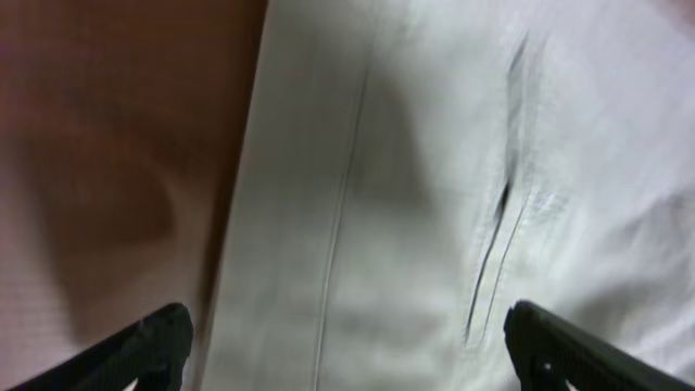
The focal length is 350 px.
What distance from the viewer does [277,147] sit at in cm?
13.1

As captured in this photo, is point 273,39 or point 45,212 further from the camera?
point 273,39

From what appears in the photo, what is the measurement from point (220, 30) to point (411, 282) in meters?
0.128

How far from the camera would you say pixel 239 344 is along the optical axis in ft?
0.437

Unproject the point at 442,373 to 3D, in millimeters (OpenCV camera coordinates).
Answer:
(47, 90, 177)

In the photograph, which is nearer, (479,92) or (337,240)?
(337,240)

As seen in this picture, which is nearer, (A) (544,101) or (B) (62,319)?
(B) (62,319)

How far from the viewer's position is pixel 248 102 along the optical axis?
0.411 feet

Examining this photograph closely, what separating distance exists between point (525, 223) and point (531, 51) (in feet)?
0.287

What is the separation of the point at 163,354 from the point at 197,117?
0.243ft

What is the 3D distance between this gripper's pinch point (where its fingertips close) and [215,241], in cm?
5.9

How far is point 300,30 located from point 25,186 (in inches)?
3.95

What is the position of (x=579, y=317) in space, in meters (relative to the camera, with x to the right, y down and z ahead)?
(0.141, 0.075, 0.214)

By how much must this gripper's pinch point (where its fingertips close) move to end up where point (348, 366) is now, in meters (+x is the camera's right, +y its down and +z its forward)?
(0.000, 0.041, 0.059)

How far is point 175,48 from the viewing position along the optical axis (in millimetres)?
114

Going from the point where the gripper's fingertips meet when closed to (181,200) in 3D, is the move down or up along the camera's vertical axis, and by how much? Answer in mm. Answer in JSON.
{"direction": "up", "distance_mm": 32}

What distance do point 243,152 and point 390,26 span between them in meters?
0.080

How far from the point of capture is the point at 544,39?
0.176 metres

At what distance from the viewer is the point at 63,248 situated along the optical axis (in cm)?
10.7

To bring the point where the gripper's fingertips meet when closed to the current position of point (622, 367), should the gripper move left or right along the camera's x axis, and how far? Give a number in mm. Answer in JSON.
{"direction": "right", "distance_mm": 48}

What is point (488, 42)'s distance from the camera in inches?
6.51

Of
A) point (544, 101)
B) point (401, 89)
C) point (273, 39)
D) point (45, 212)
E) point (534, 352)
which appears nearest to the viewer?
point (534, 352)

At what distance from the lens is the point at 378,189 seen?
0.495ft

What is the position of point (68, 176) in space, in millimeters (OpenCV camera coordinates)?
(-86, -6, 106)

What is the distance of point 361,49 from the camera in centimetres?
14.1

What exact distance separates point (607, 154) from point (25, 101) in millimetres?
267

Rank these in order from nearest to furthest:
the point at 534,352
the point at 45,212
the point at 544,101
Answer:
the point at 534,352
the point at 45,212
the point at 544,101
